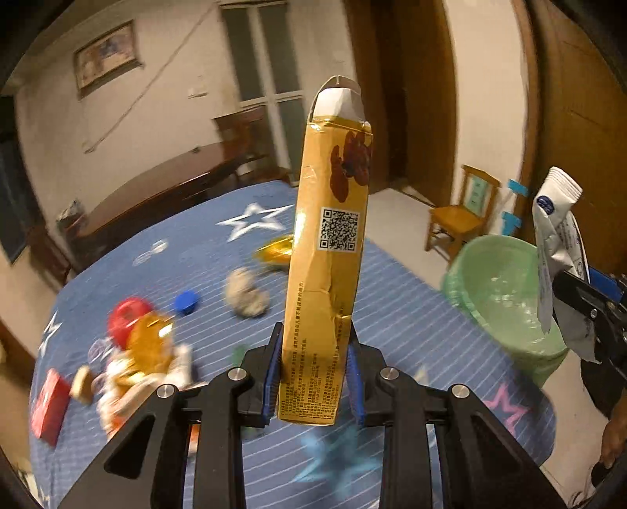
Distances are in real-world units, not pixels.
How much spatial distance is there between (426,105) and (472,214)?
96.8cm

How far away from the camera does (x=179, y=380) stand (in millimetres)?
177

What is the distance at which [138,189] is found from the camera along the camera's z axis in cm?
100.0

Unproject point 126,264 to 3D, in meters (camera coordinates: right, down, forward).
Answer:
(-0.432, -0.004, 0.434)

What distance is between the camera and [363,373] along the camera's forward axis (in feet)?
0.255

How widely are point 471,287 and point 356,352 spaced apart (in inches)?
13.18

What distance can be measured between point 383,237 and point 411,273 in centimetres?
128.2

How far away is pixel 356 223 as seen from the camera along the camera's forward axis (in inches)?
3.44

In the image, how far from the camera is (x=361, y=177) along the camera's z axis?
0.085 meters

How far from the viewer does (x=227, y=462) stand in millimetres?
39

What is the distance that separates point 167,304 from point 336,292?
336 mm

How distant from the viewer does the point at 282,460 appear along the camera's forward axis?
16.0 cm

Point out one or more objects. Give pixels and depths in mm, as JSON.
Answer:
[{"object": "yellow carton", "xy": [329, 243], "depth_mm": 87}, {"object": "star-print blue bedspread", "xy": [392, 298], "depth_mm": 282}]

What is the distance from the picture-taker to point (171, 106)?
1348 mm

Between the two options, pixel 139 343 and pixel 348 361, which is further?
pixel 139 343

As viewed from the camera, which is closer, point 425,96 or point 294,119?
point 425,96

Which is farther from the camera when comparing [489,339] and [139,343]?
[489,339]

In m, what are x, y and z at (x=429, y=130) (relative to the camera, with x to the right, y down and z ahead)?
(0.907, -1.061, 1.505)
